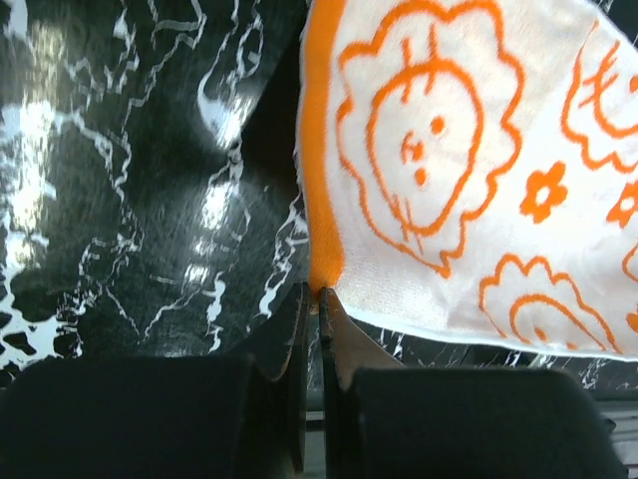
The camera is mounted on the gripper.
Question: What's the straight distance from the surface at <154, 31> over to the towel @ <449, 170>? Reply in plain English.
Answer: ~19 centimetres

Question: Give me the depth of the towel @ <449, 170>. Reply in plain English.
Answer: Around 26 centimetres.

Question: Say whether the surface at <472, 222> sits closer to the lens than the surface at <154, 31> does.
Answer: nope

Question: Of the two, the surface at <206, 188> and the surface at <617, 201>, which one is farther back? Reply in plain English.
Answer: The surface at <617, 201> sits farther back.

